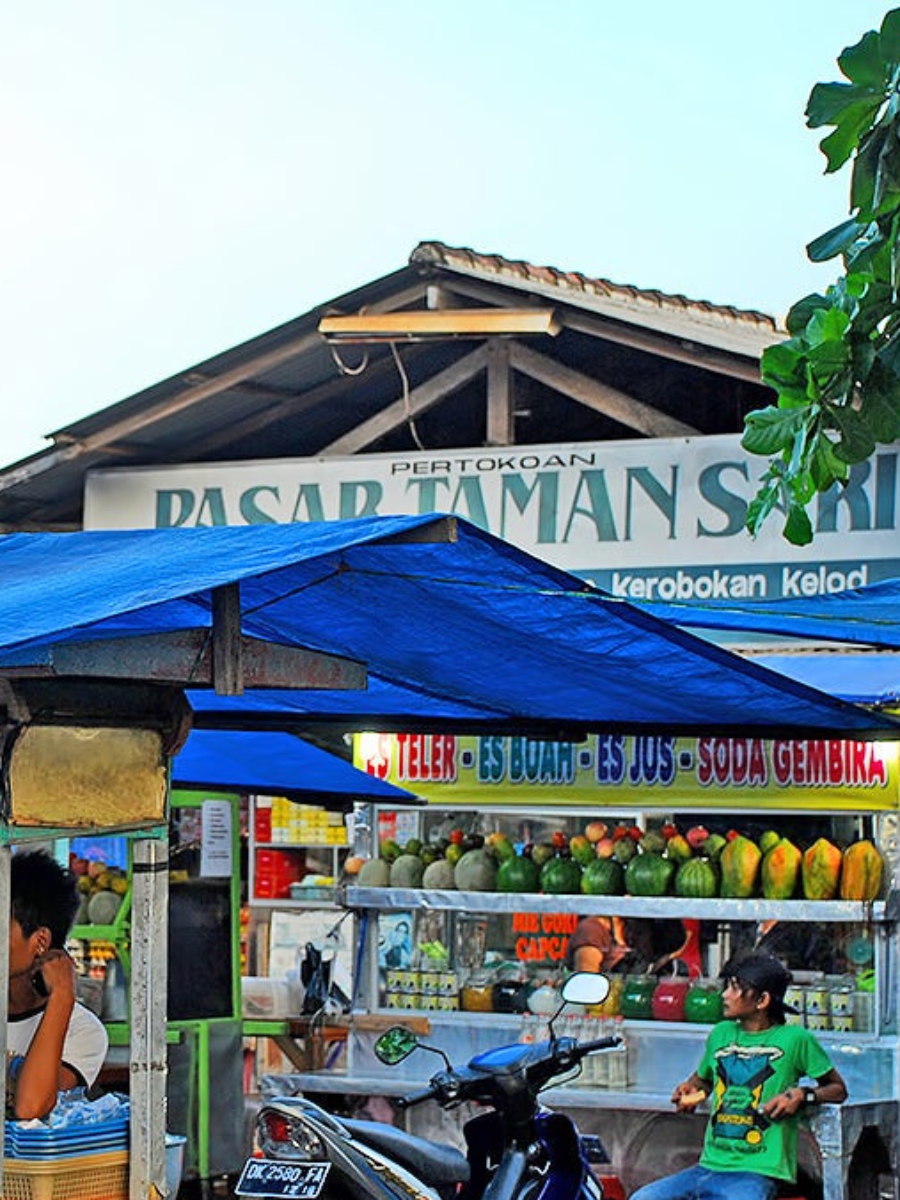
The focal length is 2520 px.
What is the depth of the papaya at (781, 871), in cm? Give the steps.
Edges: (782, 837), (774, 900)
True size ~ 25.1 cm
Apparent size = sqrt((782 - 774)**2 + (900 - 837)**2) = 64 px
Depth = focal length * true size / apparent size = 2520 * 25.1 / 64 = 988.3 cm
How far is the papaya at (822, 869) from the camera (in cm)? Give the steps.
Edges: (825, 838), (817, 900)
True size ~ 24.5 cm
Apparent size = sqrt((825 - 817)**2 + (900 - 838)**2) = 63 px
Depth = focal length * true size / apparent size = 2520 * 24.5 / 63 = 980.0 cm
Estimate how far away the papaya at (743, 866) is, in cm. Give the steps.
Edges: (738, 834), (738, 898)
True size ~ 25.6 cm
Apparent size = 898 - 834 = 64 px
Depth = focal length * true size / apparent size = 2520 * 25.6 / 64 = 1008.0 cm
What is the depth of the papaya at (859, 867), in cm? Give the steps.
Edges: (863, 839), (863, 902)
True size ~ 24.5 cm
Apparent size = 902 - 839 = 63 px
Depth = focal length * true size / apparent size = 2520 * 24.5 / 63 = 980.0 cm
